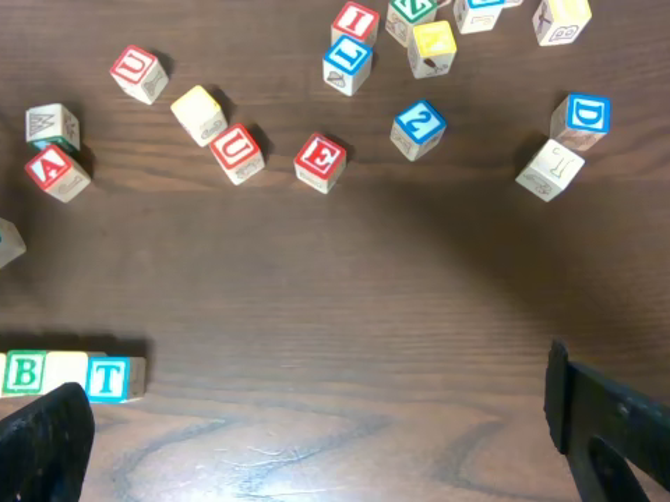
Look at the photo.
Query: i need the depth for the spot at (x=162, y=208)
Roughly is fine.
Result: Estimated at 0.36 m.
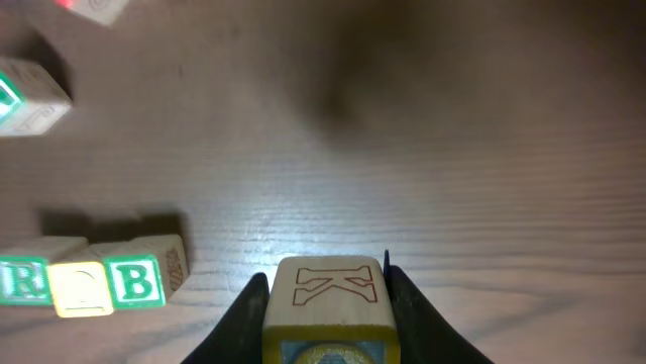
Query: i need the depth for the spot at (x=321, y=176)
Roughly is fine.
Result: Estimated at 0.19 m.
